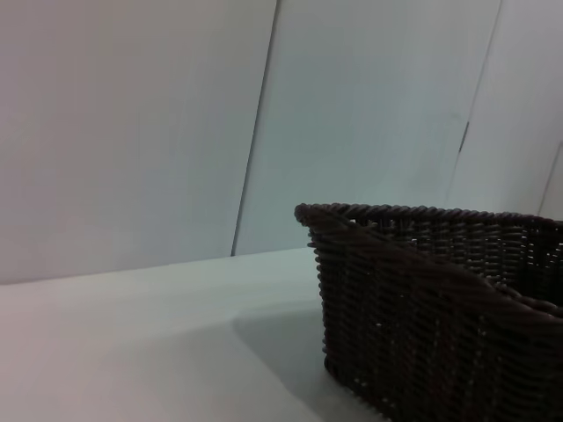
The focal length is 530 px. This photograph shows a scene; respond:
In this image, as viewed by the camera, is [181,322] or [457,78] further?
[457,78]

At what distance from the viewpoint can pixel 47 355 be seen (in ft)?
1.13

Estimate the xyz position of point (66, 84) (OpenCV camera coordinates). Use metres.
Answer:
(-0.152, -0.094, 0.393)

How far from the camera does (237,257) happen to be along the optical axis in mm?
564

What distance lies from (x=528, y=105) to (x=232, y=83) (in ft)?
1.72

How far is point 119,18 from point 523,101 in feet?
2.02

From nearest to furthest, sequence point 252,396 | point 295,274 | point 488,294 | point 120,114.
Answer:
1. point 488,294
2. point 252,396
3. point 120,114
4. point 295,274

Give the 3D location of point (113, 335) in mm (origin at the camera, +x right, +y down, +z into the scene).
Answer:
(-115, 86, 381)

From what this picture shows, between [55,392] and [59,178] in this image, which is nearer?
[55,392]

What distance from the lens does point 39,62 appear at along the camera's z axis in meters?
0.38

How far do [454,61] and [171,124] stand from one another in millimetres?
377

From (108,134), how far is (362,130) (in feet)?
0.95

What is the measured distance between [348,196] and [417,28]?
0.653ft

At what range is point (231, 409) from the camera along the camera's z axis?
0.33m

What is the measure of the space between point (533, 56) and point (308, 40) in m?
0.42

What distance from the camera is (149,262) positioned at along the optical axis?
1.630ft

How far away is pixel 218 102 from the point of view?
18.76 inches

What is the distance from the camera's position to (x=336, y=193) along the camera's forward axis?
61.2cm

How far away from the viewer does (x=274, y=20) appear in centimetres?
48.0

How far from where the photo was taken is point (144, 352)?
367mm

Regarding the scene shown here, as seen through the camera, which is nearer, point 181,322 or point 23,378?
point 23,378

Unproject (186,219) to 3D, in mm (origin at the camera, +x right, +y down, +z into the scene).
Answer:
(-84, 6, 504)

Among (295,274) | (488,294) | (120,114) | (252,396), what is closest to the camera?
(488,294)
